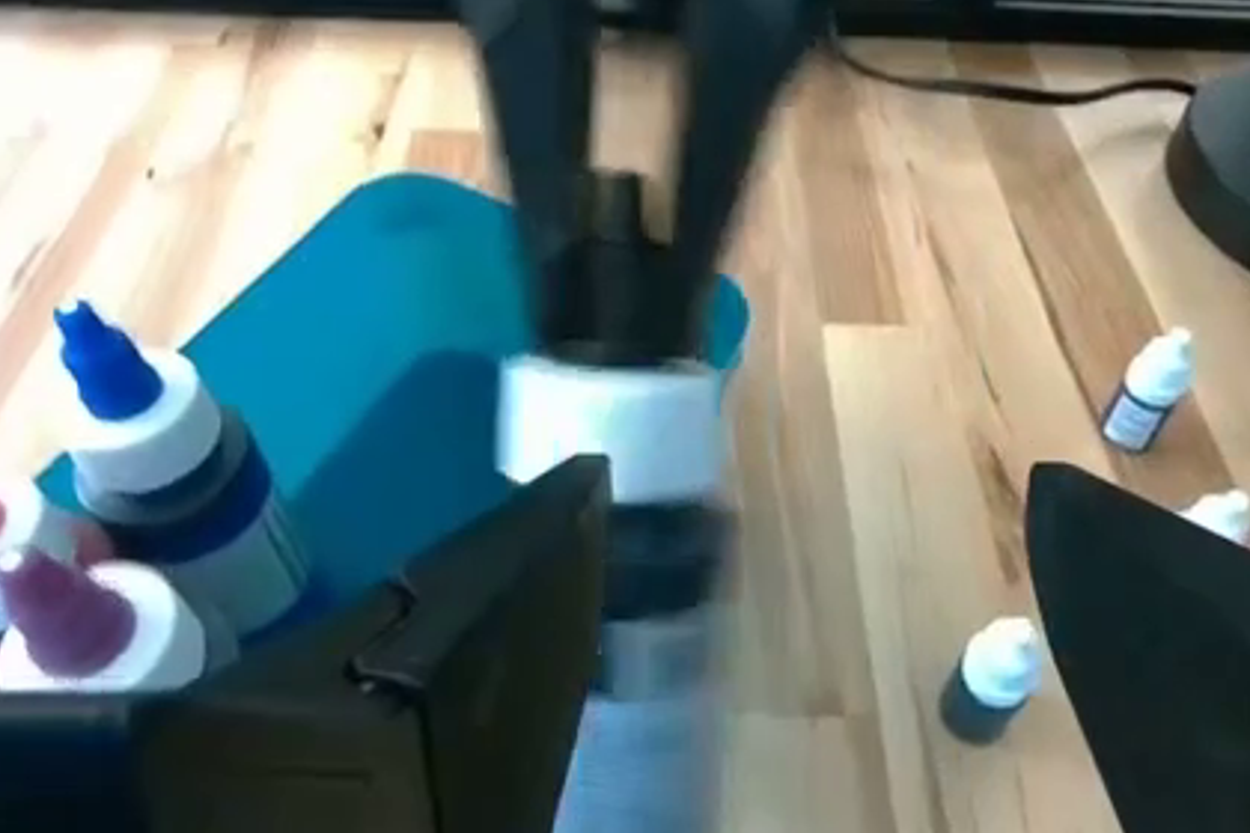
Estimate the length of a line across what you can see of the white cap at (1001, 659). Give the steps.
Actual span ~ 2.2 cm
Edges: (1001, 620), (1001, 706)
Apparent span = 706 - 620 = 86 px
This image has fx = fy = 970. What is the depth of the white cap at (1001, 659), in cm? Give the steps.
Depth = focal length * actual span / apparent span = 970 * 2.2 / 86 = 24.8 cm
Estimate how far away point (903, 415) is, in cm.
32.9
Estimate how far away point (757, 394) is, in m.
0.330
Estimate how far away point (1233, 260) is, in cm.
39.8
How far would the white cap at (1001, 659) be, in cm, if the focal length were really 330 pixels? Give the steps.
Depth = focal length * actual span / apparent span = 330 * 2.2 / 86 = 8.4 cm
